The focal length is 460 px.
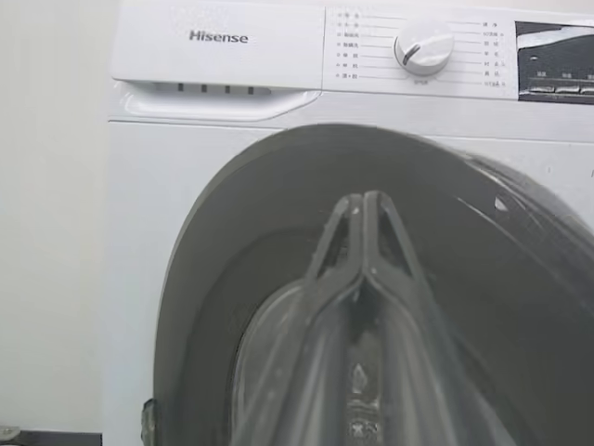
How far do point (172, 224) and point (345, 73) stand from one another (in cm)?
22.3

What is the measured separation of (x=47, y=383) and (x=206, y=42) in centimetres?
100.6

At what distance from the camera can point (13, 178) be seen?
1.090 meters

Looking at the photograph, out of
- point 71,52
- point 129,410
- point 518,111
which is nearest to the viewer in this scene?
point 518,111

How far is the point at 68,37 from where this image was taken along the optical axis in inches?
40.75

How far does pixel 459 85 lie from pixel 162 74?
0.950ft

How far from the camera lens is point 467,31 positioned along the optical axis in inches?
16.80

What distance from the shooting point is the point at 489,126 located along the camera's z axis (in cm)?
42.4

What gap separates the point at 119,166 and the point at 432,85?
312mm

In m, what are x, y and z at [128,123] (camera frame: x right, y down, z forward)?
(-0.159, -0.096, 0.460)

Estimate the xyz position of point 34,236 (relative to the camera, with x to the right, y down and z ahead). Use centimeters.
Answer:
(-57.0, 2.6, 110.6)

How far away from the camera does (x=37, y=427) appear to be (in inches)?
46.51

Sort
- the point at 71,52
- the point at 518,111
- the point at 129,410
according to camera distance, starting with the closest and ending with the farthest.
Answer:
the point at 518,111 → the point at 129,410 → the point at 71,52

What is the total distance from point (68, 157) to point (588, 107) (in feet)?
3.368

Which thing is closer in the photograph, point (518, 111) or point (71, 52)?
point (518, 111)

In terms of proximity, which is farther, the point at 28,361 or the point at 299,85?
the point at 28,361

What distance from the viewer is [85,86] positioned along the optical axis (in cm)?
104.7

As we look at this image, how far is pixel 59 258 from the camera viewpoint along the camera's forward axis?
1.107m

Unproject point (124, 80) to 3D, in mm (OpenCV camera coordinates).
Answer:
(-164, -137, 457)

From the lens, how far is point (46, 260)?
43.75 inches

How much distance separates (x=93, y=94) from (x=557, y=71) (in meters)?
0.945

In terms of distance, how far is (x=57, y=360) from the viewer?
3.767ft

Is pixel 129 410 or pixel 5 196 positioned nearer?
pixel 129 410
